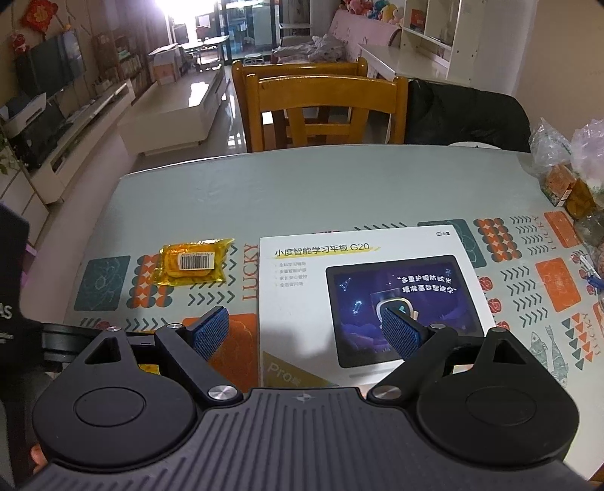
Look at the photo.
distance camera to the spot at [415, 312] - 26.1 cm
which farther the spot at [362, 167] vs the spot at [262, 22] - the spot at [262, 22]
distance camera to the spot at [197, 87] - 188.5 cm
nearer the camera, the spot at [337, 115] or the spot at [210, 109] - the spot at [337, 115]
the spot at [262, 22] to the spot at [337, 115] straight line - 357.1 cm
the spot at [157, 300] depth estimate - 34.6 cm
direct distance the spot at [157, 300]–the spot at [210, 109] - 199.5 cm
